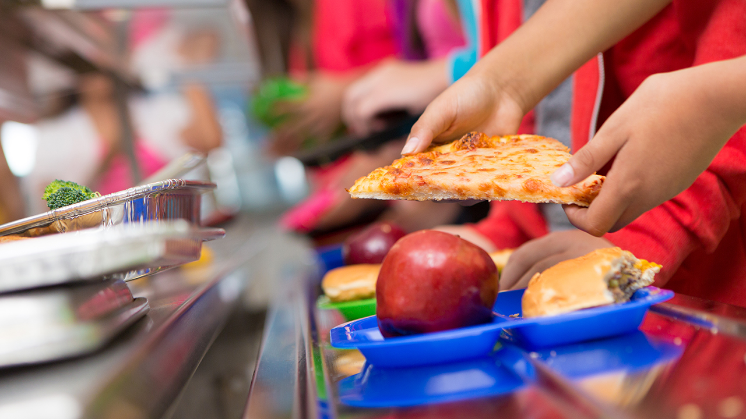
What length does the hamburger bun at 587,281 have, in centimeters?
8.4

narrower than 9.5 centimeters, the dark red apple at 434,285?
Yes.

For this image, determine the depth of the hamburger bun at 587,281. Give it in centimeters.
32.8

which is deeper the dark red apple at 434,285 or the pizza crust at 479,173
pizza crust

